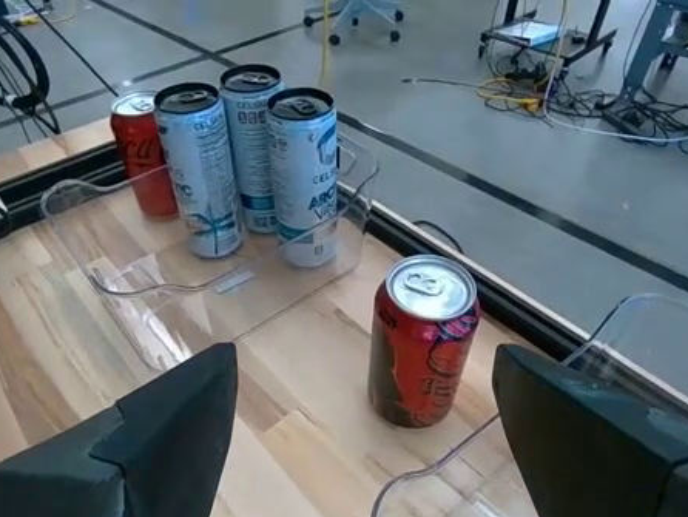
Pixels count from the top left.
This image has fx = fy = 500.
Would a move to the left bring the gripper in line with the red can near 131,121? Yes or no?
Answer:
yes
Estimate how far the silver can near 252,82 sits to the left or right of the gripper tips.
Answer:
left: 6.9 cm
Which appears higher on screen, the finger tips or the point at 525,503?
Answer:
the finger tips
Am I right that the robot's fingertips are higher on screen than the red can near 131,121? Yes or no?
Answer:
no
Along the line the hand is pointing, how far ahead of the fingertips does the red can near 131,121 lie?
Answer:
about 40.6 cm
